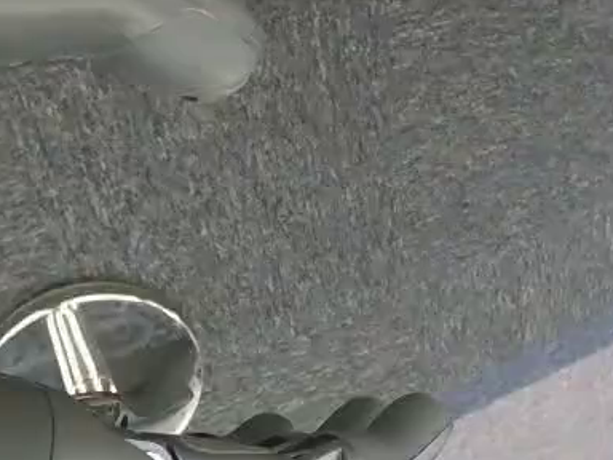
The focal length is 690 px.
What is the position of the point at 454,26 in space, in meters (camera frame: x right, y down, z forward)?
(0.223, -0.310, 1.073)

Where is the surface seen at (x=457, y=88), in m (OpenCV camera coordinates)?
(0.239, -0.226, 1.125)

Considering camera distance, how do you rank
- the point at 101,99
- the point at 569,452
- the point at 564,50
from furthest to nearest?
the point at 569,452
the point at 564,50
the point at 101,99

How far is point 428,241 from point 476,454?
2.050 feet

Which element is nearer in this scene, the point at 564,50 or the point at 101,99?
the point at 101,99

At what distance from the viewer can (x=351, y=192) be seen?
111.4 cm

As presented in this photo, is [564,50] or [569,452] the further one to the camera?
[569,452]

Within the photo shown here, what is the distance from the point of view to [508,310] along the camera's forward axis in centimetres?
141.9

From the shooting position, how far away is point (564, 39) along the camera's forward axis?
3.894 ft

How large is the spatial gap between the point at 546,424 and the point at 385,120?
96.8 centimetres

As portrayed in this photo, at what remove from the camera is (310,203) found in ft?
3.56

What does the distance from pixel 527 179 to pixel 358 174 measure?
368 mm

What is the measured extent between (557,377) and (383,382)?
50.1 centimetres

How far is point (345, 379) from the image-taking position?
1287 mm

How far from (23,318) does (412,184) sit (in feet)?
2.11

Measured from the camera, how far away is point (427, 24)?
105.0 cm

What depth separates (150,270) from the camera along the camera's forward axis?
3.279 feet

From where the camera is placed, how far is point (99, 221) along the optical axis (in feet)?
3.05

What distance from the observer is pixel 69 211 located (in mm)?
904

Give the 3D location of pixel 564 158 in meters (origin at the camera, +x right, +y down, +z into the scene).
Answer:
(0.475, -0.131, 1.309)

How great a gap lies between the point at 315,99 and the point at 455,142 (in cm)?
28.6

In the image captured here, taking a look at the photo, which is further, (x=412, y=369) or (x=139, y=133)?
(x=412, y=369)

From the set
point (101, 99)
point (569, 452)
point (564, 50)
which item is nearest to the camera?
point (101, 99)
